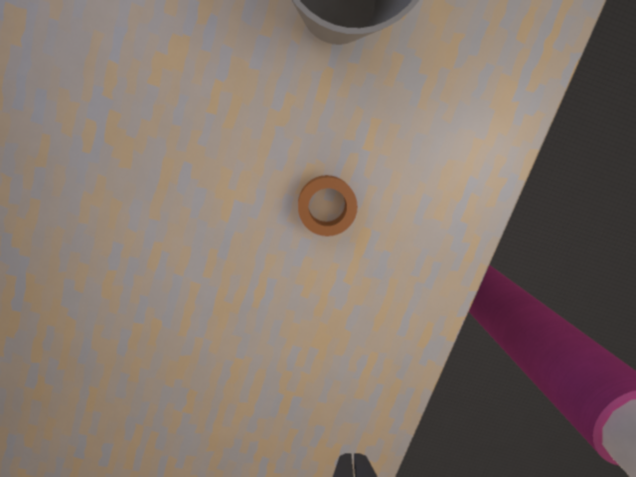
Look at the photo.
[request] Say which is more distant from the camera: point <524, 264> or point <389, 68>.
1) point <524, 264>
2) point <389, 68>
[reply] 1) point <524, 264>
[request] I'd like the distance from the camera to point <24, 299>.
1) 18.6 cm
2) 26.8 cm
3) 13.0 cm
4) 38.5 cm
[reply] 4) 38.5 cm
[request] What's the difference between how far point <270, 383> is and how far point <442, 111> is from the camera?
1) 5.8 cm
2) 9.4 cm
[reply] 1) 5.8 cm
